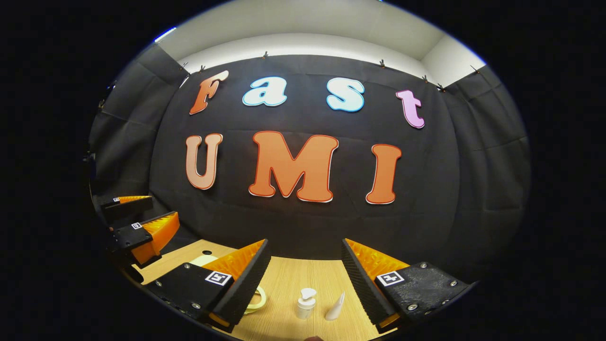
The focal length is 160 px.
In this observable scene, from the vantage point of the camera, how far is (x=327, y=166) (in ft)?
1.993

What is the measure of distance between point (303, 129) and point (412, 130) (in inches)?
22.66

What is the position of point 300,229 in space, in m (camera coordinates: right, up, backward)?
(-0.013, -0.274, -0.625)

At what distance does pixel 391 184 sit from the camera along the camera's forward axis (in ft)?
2.018

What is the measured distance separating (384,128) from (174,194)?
116.6 cm

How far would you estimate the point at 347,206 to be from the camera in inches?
24.26

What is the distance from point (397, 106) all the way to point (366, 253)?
2.751 ft

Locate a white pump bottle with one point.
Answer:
[306,303]

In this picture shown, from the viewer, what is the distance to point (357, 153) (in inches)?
24.14

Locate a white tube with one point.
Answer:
[335,307]

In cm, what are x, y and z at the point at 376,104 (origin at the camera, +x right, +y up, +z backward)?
(36.0, 39.8, -61.6)

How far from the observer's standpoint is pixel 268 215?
2.038 ft

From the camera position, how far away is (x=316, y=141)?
0.608 metres

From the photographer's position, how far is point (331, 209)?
616 millimetres

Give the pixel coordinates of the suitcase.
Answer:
(203, 260)

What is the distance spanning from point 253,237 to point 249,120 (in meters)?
0.619

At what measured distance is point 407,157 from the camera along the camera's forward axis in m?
0.617

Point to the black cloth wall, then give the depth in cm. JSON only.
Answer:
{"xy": [303, 222], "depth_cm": 62.2}
